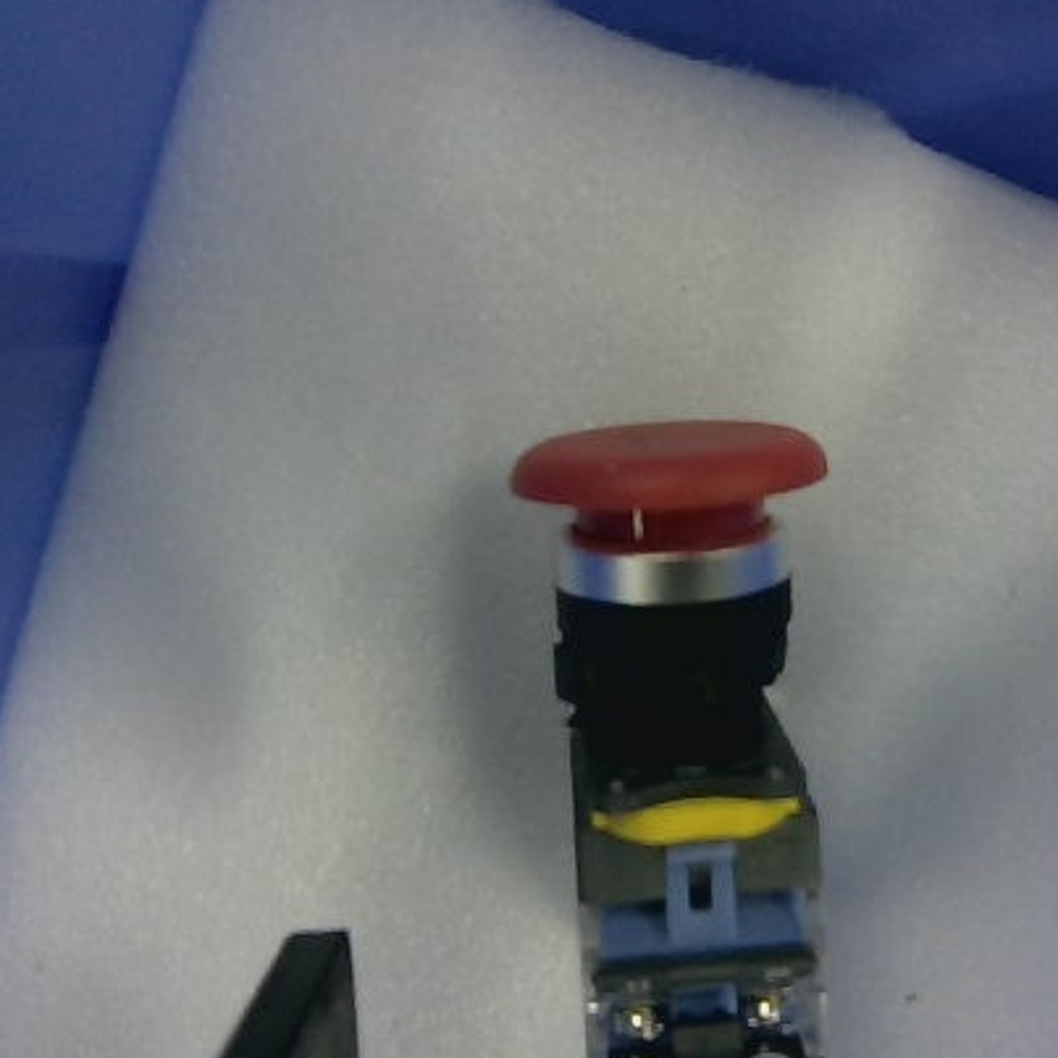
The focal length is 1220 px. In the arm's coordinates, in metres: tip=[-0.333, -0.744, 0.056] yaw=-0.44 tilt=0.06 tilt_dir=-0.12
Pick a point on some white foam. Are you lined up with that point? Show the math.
White foam: at (460, 227)
Spot straight below the gripper: (717, 948)
Offset right in the picture ≈ -0.032 m
Offset up in the picture ≈ 0.096 m
Picture right, in the arm's axes = (cos(yaw), sin(yaw)) = (cos(-0.44), sin(-0.44)) = (0.905, -0.426)
Picture up, in the arm's axes = (-sin(yaw), cos(yaw)) = (0.426, 0.905)
Move = offset right × picture right + offset up × picture up = -0.032 × (0.905, -0.426) + 0.096 × (0.426, 0.905) = (0.012, 0.101) m
Goal = tip + move = (-0.333, -0.744) + (0.012, 0.101) = (-0.321, -0.643) m
Distance to move = √(0.012² + 0.101²) = 0.102 m
Lined up (within 0.02 m)? 0.102 ≥ 0.02, so no
